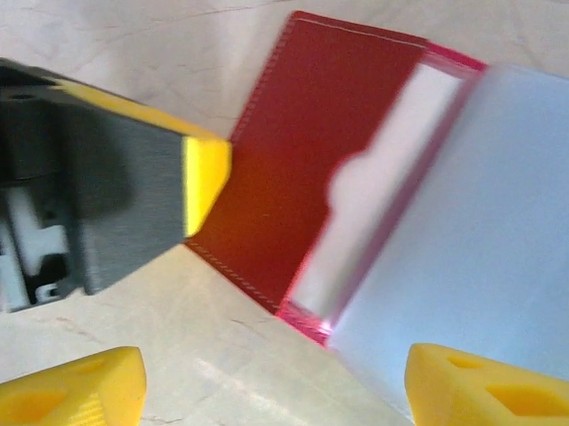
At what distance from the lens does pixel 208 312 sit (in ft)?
0.504

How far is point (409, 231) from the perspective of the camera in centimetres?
13.0

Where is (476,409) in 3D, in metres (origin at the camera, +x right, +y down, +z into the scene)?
(0.031, 0.032, 0.064)

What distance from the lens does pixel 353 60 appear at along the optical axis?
0.143m

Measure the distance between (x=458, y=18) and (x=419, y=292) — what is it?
3.69 inches

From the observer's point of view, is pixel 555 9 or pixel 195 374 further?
pixel 195 374

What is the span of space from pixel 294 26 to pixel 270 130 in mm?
45

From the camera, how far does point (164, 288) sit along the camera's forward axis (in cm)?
16.4

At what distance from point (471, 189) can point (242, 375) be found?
0.103 metres

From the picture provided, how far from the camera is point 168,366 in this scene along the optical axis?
157 millimetres

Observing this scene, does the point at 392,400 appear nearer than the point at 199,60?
Yes

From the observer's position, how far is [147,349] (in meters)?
0.162

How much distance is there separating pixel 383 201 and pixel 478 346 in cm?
5.3

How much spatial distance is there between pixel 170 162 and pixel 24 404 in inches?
2.79

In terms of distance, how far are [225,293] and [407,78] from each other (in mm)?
102

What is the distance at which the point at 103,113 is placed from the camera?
0.098 metres

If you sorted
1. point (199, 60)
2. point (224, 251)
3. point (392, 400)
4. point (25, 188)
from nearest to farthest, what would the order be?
point (25, 188)
point (392, 400)
point (224, 251)
point (199, 60)

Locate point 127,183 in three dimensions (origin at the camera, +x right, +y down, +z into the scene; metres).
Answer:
(-0.045, -0.009, 0.110)

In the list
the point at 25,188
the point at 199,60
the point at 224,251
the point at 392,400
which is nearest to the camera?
the point at 25,188

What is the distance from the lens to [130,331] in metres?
0.167

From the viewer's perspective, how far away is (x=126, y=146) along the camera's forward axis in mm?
106

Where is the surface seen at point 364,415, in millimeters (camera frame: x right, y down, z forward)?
(26, 66, 126)

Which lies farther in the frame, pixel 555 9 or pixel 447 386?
pixel 555 9
